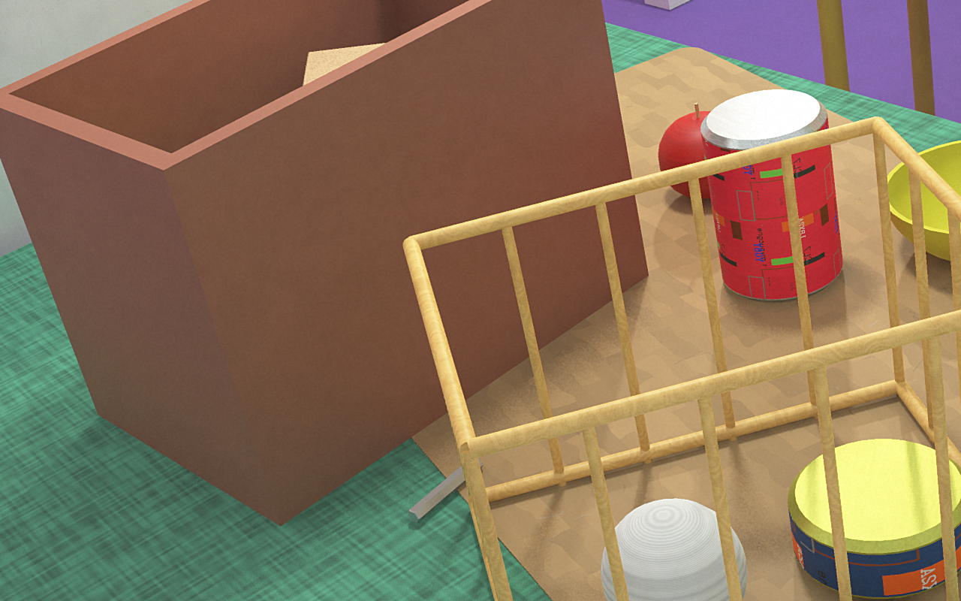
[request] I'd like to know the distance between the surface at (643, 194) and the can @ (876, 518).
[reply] About 17.2 in
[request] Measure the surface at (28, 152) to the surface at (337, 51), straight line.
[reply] About 8.4 in
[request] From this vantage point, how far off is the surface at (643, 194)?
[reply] About 45.7 in
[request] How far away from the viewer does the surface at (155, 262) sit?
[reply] About 34.1 in
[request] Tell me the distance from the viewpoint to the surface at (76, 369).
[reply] About 43.8 in
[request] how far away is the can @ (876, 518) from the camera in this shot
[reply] About 30.1 in
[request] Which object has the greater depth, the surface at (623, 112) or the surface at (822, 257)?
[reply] The surface at (623, 112)
